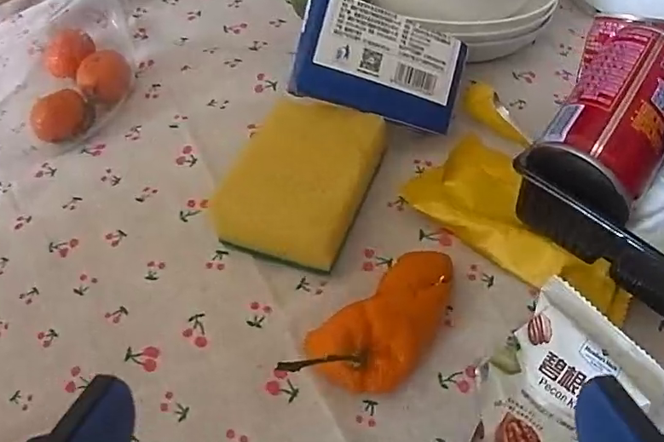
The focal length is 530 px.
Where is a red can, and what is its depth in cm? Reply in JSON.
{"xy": [622, 116], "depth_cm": 17.6}
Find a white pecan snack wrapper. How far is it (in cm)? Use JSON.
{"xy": [556, 422], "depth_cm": 18.9}
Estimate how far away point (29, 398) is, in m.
0.20
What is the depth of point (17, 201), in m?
0.27
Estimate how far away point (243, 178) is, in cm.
23.3
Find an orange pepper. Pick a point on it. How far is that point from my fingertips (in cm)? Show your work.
Where the fingertips would meet: at (352, 372), depth ≈ 13.1 cm
Orange pepper: at (384, 328), depth ≈ 19.5 cm
Forward = object depth − fingertip depth = 19.5 − 13.1 = 6.4 cm
Right of the fingertips ≈ 1.2 cm
Down from the fingertips ≈ 0.0 cm
Straight-line distance = √(forward² + right² + down²) = √(6.4² + 1.2² + 0.0²) = 6.5 cm
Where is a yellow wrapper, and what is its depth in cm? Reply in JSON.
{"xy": [479, 201], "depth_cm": 25.0}
